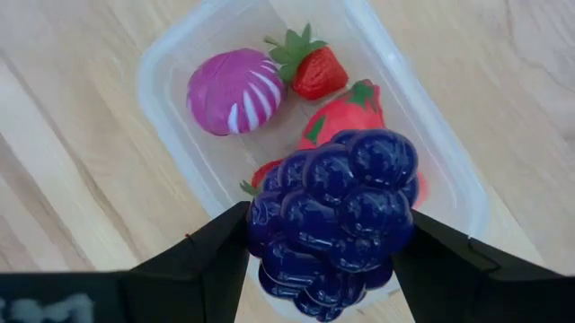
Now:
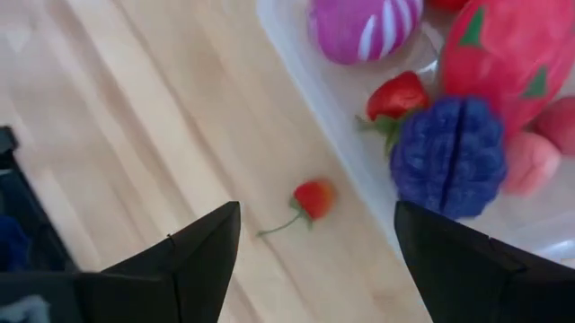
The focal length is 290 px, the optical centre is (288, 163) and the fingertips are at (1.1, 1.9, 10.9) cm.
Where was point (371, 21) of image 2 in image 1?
[235, 104]
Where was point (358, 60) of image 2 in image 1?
[230, 133]
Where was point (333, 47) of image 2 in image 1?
[207, 121]
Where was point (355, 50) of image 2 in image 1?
[226, 125]
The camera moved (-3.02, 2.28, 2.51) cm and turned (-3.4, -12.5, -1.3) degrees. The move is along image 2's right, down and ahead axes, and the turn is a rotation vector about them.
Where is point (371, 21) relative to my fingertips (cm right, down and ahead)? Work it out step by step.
Same point in image 1: (235, 104)
Lens distortion: small
With the camera's turn undone = (235, 104) rotated by (3.4, 12.5, 1.3) degrees = (300, 86)
Disparity in x = 300 - 371 = -71 px
Pixels from centre = 300 - 288 = 12 px
Depth = (focal length * move right - pixels from centre * move ahead) / disparity = (290 * (-3.02) - 12 * 2.51) / (-71) = (-875.8 - 30.12) / (-71) = -905.92 / (-71) = 12.8 cm
Right of the camera = (x - centre x) * depth / focal length = (371 - 288) * 12.8 / 290 = 3.7 cm
Down from the camera = (y - centre y) * depth / focal length = (21 - 163) * 12.8 / 290 = -6.3 cm
Offset = (right, down, depth) - fingertips = (3.7, -6.3, 12.8) - (1.1, 1.9, 10.9) = (2.6, -8.2, 1.9) cm
Would closing now pinch that exact spot? no
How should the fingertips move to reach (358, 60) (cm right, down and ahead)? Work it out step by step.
Same point in image 1: (230, 133)
Lens distortion: small
With the camera's turn undone = (230, 133) rotated by (3.4, 12.5, 1.3) degrees = (295, 116)
Disparity in x = 295 - 358 = -63 px
Pixels from centre = 295 - 288 = 7 px
Depth = (focal length * move right - pixels from centre * move ahead) / disparity = (290 * (-3.02) - 7 * 2.51) / (-63) = (-875.8 - 17.57) / (-63) = -893.37 / (-63) = 14.2 cm
Right of the camera = (x - centre x) * depth / focal length = (358 - 288) * 14.2 / 290 = 3.4 cm
Down from the camera = (y - centre y) * depth / focal length = (60 - 163) * 14.2 / 290 = -5.0 cm
Offset = (right, down, depth) - fingertips = (3.4, -5.0, 14.2) - (1.1, 1.9, 10.9) = (2.3, -6.9, 3.3) cm
Would closing now pinch that exact spot? no
